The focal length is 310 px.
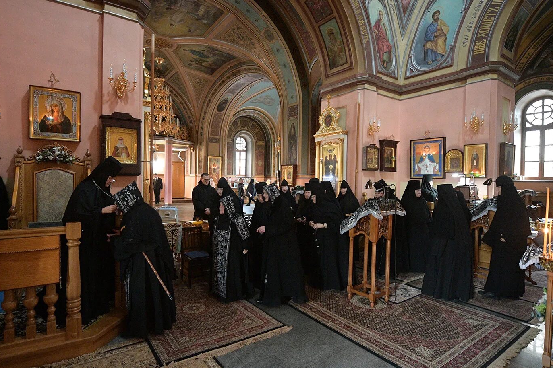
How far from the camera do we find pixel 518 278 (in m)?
5.60

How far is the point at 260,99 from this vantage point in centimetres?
2655

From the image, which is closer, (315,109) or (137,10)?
(137,10)

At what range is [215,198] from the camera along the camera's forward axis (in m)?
6.89

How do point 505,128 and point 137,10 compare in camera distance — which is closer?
point 137,10

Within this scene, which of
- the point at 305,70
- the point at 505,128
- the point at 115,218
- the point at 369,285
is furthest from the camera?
the point at 305,70

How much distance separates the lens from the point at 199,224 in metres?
6.67

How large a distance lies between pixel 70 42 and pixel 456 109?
11.4 m

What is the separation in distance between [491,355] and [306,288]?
111 inches

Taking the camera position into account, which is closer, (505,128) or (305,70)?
(505,128)

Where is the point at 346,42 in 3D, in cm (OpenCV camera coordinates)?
(231, -480, 1085)

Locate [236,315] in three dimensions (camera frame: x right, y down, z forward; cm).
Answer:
(-60, 192, 456)

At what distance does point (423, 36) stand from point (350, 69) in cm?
314

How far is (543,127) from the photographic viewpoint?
16.1m

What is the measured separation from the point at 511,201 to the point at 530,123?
1447 centimetres

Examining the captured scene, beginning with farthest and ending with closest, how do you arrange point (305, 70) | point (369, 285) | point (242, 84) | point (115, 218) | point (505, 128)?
point (242, 84) → point (305, 70) → point (505, 128) → point (369, 285) → point (115, 218)

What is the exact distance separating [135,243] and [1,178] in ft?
10.4

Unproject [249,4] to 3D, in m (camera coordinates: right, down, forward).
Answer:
(-1.12, -7.08, 12.35)

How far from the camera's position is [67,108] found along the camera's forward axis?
5.34 metres

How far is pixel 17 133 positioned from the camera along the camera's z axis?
5012 mm

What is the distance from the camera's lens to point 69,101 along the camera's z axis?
17.6 feet

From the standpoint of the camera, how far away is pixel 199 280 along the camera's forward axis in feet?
20.2

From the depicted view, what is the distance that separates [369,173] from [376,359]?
8318 millimetres
